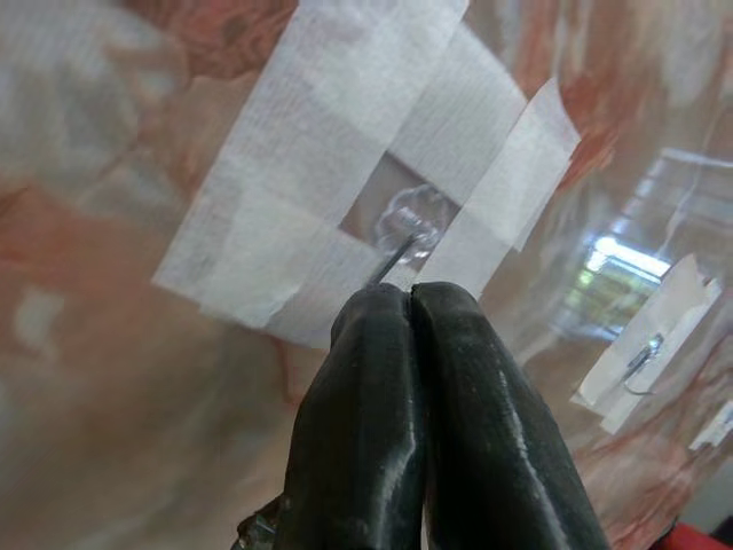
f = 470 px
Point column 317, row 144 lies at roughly 9.6 cm from the camera.
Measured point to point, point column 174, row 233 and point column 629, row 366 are 24.8 cm apart.
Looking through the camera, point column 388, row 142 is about 10.5 cm away.
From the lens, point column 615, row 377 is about 24.7 cm away.
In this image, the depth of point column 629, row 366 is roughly 24.9 cm.
